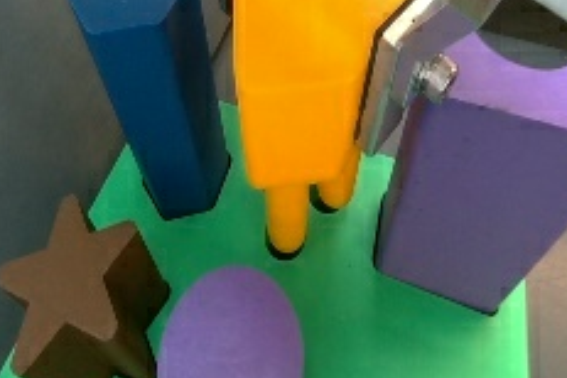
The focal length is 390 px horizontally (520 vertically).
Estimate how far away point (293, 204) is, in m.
0.162
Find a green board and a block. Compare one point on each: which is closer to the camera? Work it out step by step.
Green board: pixel (438, 371), depth: about 17.1 cm
Block: pixel (138, 6), depth: about 14.2 cm
Comparison: 14.2 < 17.1
Closer: block
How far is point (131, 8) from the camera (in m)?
0.142
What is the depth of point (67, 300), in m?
0.140
